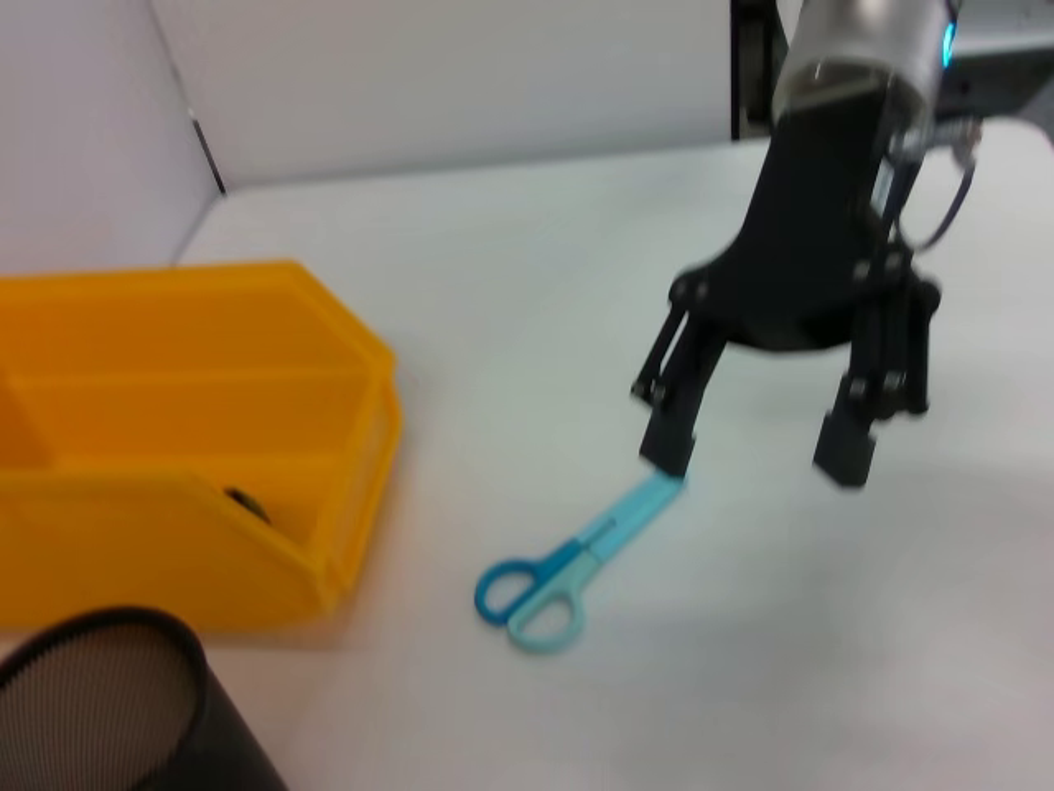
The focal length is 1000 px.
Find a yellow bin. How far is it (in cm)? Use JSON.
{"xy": [162, 391], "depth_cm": 51.3}
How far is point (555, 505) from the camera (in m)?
0.485
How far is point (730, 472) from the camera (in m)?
0.482
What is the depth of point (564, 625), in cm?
43.1
